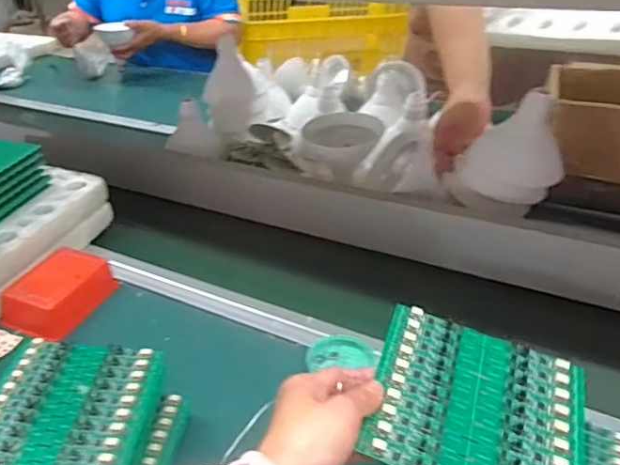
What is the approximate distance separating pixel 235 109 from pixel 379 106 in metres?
0.258

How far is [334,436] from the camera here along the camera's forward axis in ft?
1.136

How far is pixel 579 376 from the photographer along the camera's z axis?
0.462 metres

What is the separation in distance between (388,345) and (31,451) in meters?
0.281

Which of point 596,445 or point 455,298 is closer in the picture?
point 596,445

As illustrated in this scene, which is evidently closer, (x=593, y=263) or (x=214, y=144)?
(x=593, y=263)

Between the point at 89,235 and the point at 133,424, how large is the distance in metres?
0.404

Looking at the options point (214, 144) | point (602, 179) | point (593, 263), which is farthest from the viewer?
point (214, 144)

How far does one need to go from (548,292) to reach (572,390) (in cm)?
34.9

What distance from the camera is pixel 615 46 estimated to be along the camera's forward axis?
3.295 feet

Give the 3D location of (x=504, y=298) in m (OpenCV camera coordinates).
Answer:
(0.234, 0.083, 0.789)

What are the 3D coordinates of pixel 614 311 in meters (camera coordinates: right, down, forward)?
(0.348, 0.093, 0.767)

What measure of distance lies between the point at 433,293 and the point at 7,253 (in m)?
0.542

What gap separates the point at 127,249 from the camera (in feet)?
2.571

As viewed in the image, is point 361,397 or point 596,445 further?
point 596,445

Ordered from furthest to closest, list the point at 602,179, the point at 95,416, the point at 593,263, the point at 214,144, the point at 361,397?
1. the point at 214,144
2. the point at 602,179
3. the point at 593,263
4. the point at 95,416
5. the point at 361,397

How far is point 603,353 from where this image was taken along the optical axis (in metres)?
0.772

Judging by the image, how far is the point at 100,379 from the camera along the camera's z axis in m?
0.463

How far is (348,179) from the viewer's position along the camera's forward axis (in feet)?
2.928

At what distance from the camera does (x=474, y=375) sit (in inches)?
17.64

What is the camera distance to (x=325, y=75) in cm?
129.8

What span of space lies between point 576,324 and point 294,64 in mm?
749

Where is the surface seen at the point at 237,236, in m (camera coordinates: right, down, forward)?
(-0.115, 0.006, 0.838)
